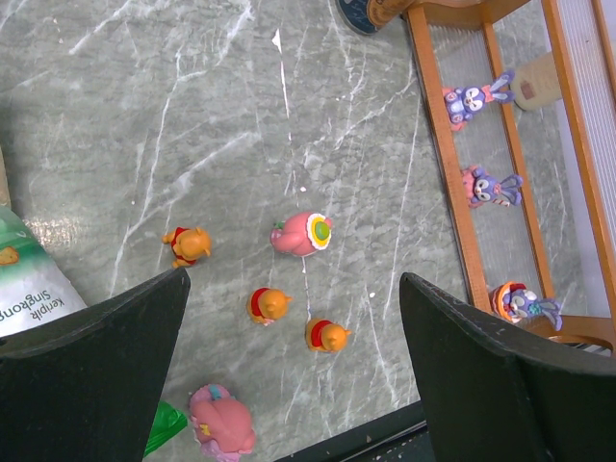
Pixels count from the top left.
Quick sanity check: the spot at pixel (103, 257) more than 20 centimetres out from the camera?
yes

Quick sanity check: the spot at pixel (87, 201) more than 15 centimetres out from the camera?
yes

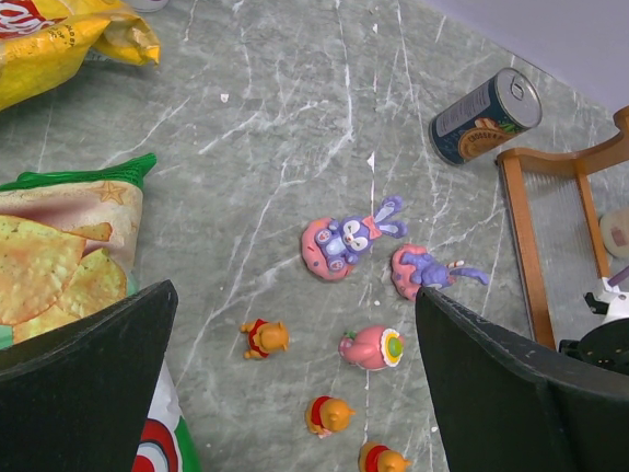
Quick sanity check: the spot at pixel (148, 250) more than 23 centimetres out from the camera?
yes

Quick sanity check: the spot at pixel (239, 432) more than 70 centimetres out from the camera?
no

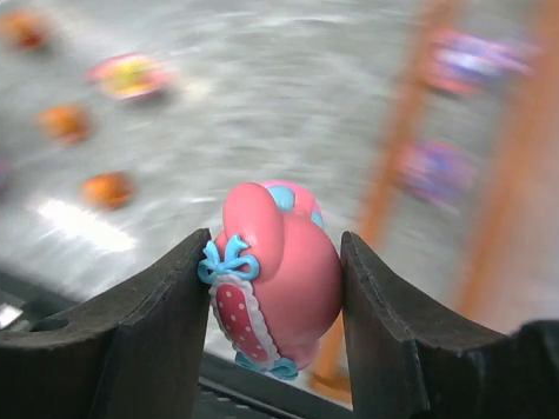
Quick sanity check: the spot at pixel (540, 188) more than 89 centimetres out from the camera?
no

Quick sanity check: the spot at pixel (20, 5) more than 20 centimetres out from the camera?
yes

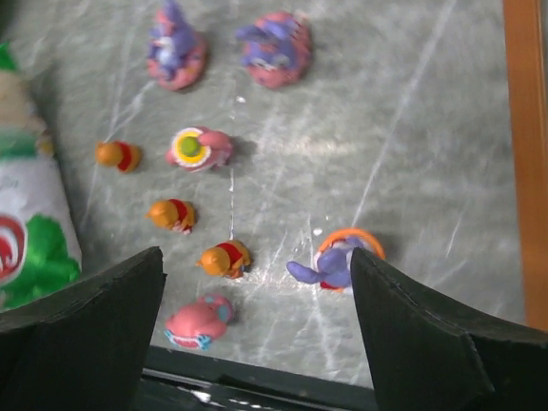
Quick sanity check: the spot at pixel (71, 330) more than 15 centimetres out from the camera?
no

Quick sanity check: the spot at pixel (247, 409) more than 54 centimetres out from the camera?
no

